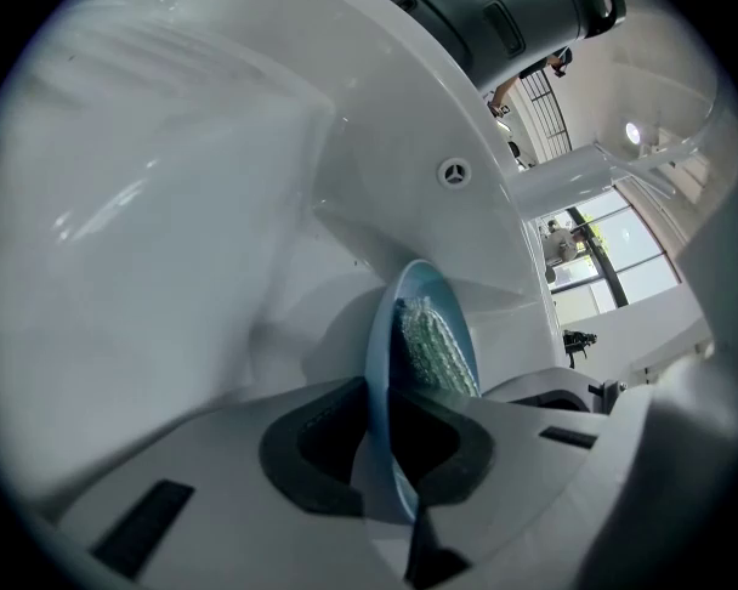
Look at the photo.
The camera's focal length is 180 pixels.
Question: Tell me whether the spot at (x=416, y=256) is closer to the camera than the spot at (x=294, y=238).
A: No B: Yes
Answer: A: No

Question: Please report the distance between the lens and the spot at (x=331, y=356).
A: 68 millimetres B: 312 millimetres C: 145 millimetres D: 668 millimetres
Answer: C: 145 millimetres

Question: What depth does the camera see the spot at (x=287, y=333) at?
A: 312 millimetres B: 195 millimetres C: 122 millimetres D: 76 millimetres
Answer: C: 122 millimetres

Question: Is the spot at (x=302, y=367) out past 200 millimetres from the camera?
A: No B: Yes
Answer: A: No

